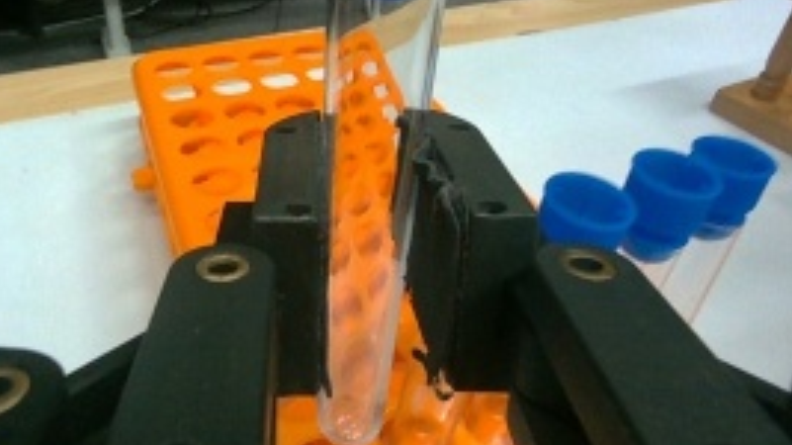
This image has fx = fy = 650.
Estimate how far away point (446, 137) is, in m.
0.090
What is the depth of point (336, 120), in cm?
7.7
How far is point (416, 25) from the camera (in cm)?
7.0
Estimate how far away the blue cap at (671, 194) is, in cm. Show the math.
Physical size ≈ 2.0 cm
Opposite edges: (671, 152), (671, 253)
Apparent size = 253 - 152 = 101 px
Distance from the camera = focal length * physical size / apparent size = 650 * 2.0 / 101 = 12.9 cm
